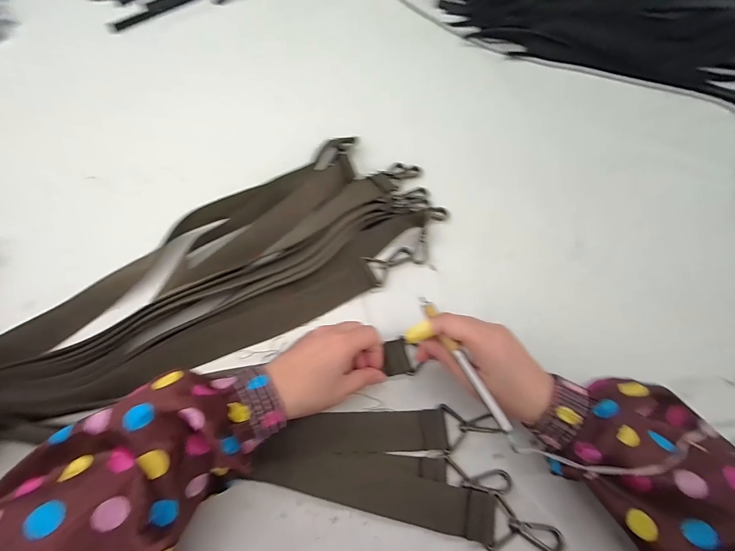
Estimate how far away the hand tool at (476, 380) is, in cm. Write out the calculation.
Edge pixels: (419, 300), (527, 453)
Real size parallel to the image plane ≈ 15.9 cm
Apparent size = √((527 - 419)² + (453 - 300)²) = 187 px
Focal length ≈ 350 px
Distance from the camera = focal length · real size / apparent size = 350 · 15.9 / 187 = 29.8 cm
